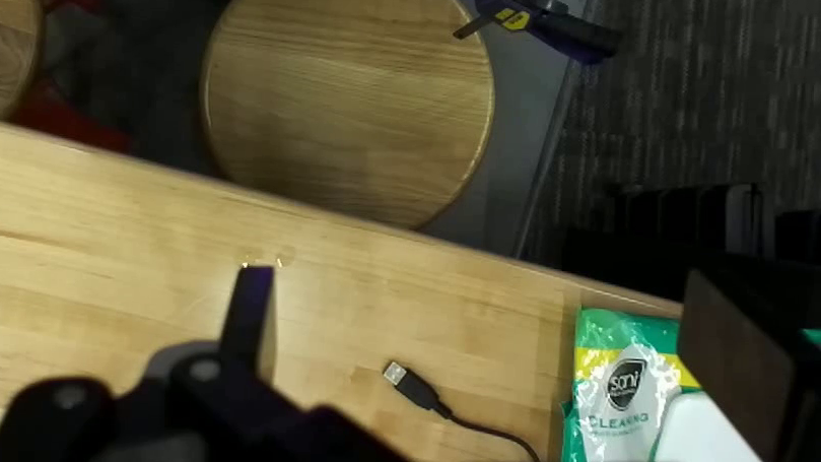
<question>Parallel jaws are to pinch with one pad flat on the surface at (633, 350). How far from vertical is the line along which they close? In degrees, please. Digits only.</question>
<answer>10</answer>
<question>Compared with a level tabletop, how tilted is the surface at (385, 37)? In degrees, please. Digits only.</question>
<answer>0</answer>
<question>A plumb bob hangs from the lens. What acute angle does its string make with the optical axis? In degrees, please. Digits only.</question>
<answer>14</answer>
